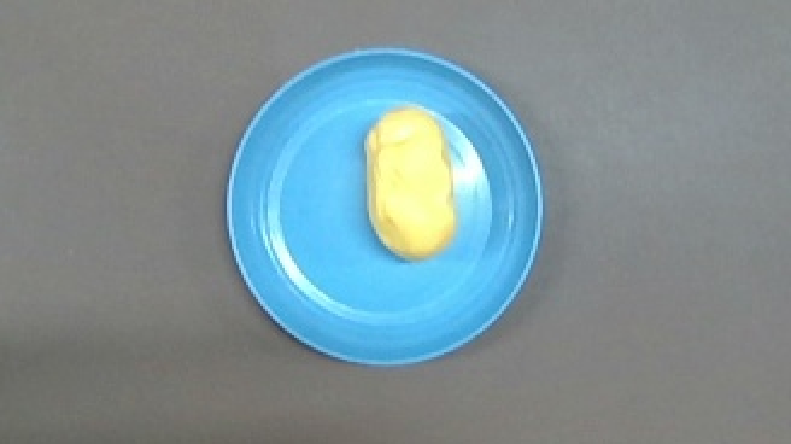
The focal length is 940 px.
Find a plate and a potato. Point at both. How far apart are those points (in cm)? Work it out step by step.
Plate: pixel (312, 266), depth ≈ 60.3 cm
Potato: pixel (408, 184), depth ≈ 55.1 cm
Difference in the image plane ≈ 7.9 cm
Depth difference = 60.3 − 55.1 = 5.2 cm
Distance = √(difference in the image plane² + depth difference²) = √(7.9² + 5.2²) = 9.5 cm
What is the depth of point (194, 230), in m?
0.61
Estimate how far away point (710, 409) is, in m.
0.61
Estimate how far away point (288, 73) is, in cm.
60.5
